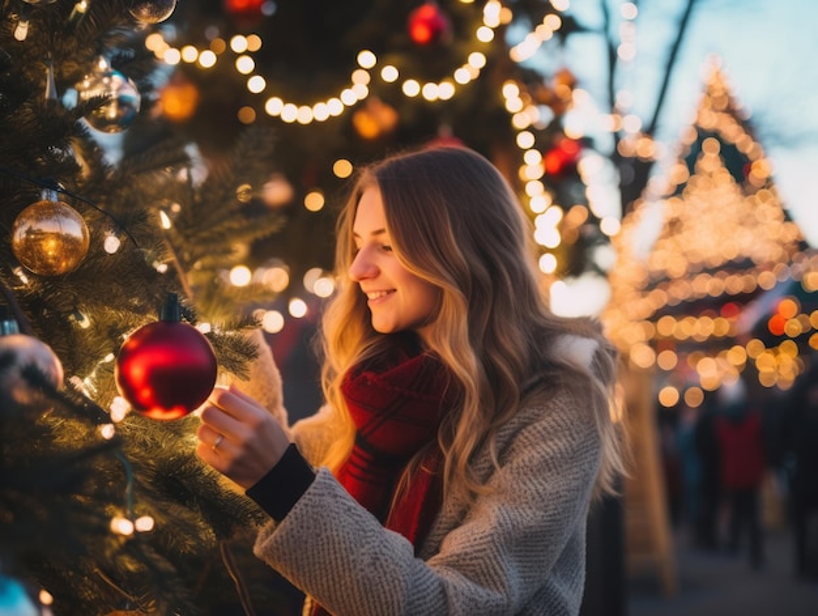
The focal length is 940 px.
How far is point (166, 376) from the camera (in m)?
1.45
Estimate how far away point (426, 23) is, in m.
5.14
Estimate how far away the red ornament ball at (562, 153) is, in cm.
552.7
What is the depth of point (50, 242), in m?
1.67
